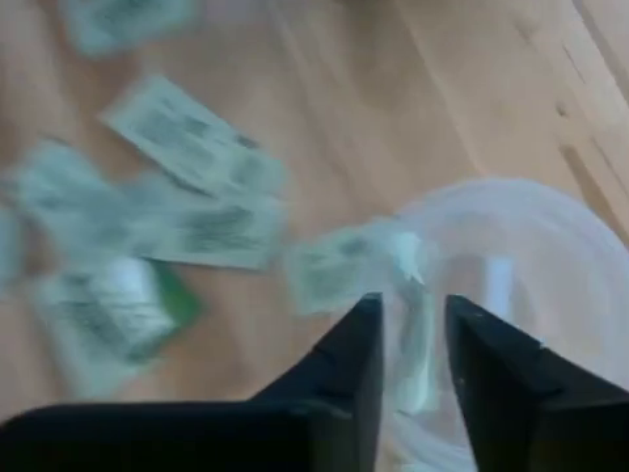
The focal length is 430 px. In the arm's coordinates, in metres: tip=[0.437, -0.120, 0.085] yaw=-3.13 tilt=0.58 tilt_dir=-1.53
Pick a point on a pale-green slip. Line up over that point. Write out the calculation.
Pale-green slip: pixel (405, 269)
Where the gripper would land: (403, 319)
Offset right in the image ≈ 0.001 m
Offset up in the image ≈ 0.023 m
Image right, in the arm's axes = (cos(yaw), sin(yaw)) = (cos(-3.13), sin(-3.13)) = (-1.000, -0.012)
Image up, in the arm's axes = (-sin(yaw), cos(yaw)) = (0.012, -1.000)
Move = offset right * image right + offset up * image up = 0.001 * (-1.000, -0.012) + 0.023 * (0.012, -1.000) = (-0.001, -0.023) m
New position = tip + move = (0.437, -0.120) + (-0.001, -0.023) = (0.436, -0.143) m
Length of the move = sqrt((-0.001)^2 + (-0.023)^2) = 0.023 m
Lined up to begin with (within 0.02 m)? 0.023 >= 0.02, so no
